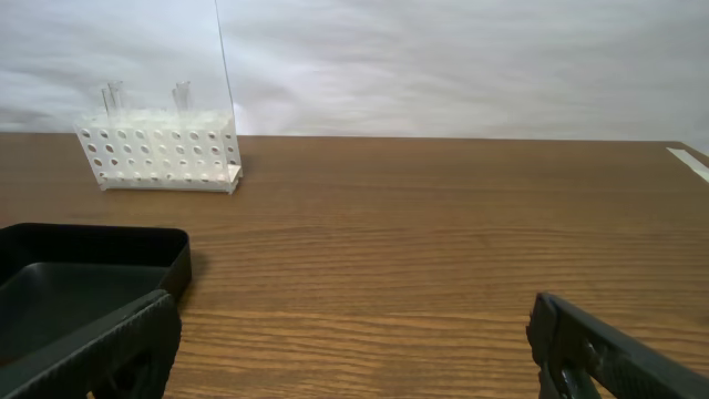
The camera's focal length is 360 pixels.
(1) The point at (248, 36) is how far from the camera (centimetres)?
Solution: ~54.2 cm
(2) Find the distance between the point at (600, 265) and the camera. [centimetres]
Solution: ~35.3 cm
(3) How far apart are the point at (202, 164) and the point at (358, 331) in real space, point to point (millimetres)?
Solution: ~294 mm
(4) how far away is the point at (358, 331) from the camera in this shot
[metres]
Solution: ~0.288 m
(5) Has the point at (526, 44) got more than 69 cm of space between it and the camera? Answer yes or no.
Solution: no
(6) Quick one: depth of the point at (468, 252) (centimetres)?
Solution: ~37.0 cm
